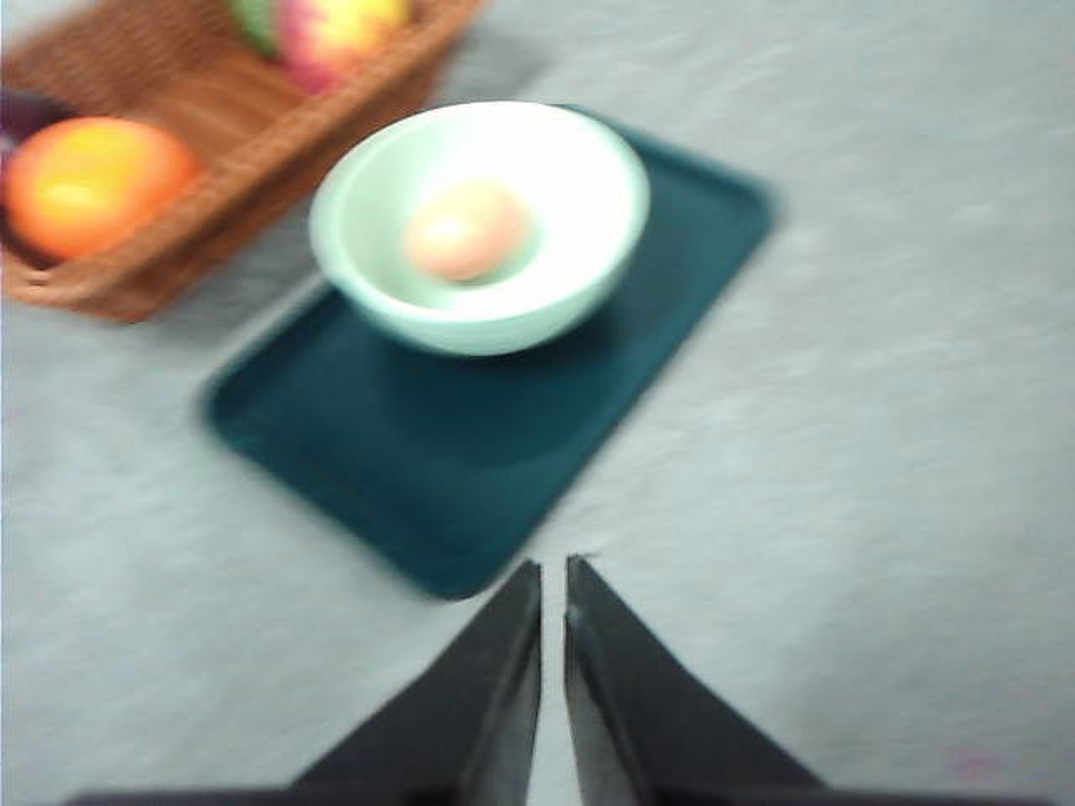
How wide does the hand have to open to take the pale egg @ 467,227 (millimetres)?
53 mm
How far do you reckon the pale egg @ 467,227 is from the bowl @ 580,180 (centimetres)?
5.7 cm
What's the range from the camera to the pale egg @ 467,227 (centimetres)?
34.1 cm
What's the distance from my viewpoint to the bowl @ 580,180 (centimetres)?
35.1 cm
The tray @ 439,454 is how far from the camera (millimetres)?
320 mm
